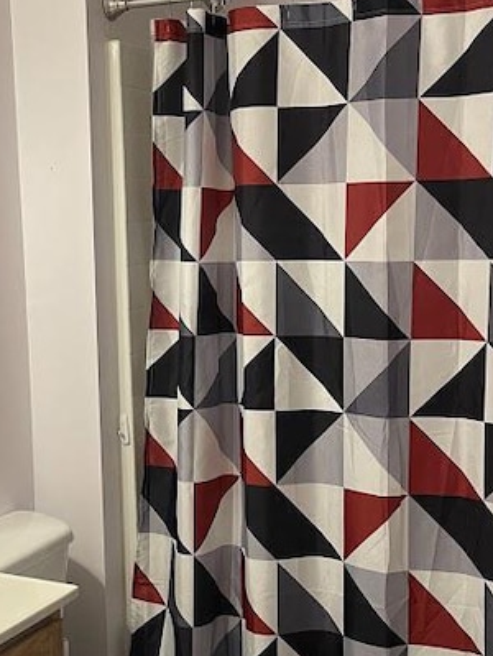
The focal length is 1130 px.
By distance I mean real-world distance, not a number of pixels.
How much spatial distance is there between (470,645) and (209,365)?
0.89m

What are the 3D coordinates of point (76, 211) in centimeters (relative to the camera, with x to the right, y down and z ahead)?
(-42, -29, 277)

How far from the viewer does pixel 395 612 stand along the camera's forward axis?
2662mm

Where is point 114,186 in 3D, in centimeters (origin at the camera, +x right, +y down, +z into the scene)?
(-33, -36, 283)

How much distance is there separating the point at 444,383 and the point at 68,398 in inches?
37.0

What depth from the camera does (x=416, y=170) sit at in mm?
2541

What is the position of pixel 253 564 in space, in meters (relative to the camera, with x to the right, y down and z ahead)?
(0.02, 0.58, 2.75)

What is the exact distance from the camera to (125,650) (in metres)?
2.96

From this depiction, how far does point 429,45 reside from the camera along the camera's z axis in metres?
2.50

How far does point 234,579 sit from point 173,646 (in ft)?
0.75

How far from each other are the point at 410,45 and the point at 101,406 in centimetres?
113

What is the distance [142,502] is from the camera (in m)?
2.89

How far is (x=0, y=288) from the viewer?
2769 millimetres

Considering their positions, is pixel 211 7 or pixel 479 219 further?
pixel 211 7

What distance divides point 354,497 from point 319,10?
1.12m

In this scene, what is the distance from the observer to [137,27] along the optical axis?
2968 millimetres

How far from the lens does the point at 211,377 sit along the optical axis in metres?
2.81

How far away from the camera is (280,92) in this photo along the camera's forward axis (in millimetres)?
2649

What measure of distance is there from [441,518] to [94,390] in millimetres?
892
